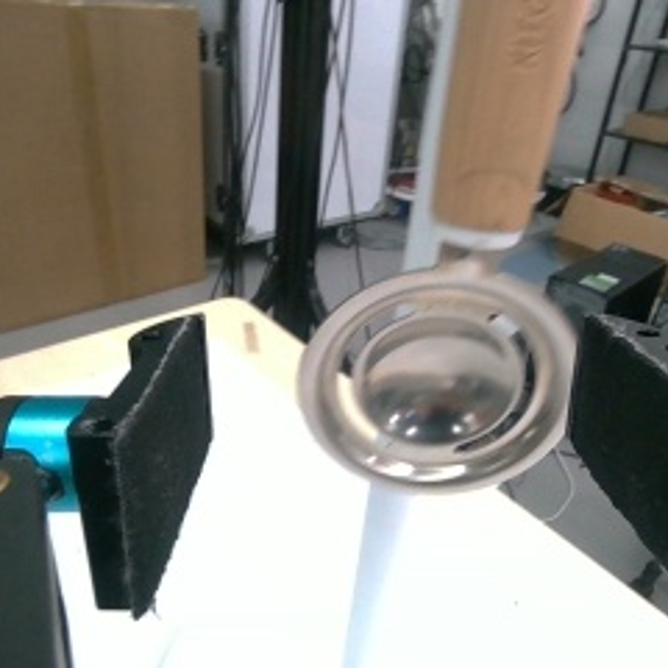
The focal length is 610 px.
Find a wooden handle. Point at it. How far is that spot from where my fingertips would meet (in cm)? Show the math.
Where the fingertips would meet: pixel (375, 379), depth ≈ 11.2 cm
Wooden handle: pixel (519, 34), depth ≈ 12.1 cm
Ahead = object depth − fingertip depth = 12.1 − 11.2 = 0.9 cm
Right of the fingertips ≈ 3.0 cm
Down from the fingertips ≈ -6.9 cm
Distance = √(ahead² + right² + down²) = √(0.9² + 3.0² + (-6.9)²) = 7.6 cm
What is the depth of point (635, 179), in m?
2.831
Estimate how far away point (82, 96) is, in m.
1.609
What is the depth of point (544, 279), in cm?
231.6
